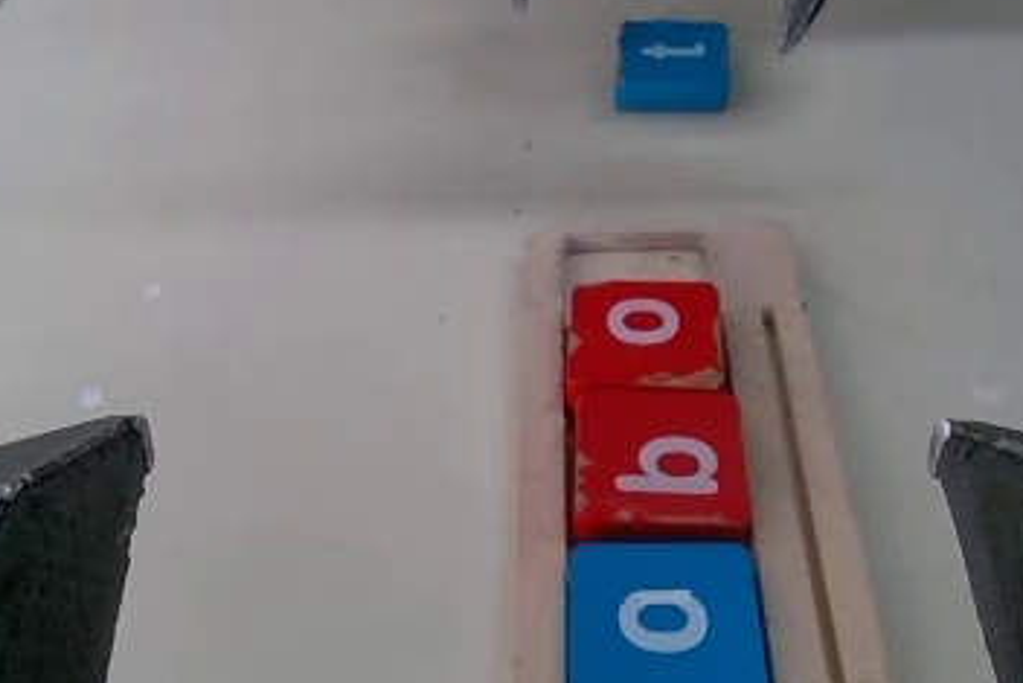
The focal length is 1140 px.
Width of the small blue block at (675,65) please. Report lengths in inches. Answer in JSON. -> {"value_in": 1.1}
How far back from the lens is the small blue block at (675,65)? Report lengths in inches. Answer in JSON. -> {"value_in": 12.0}
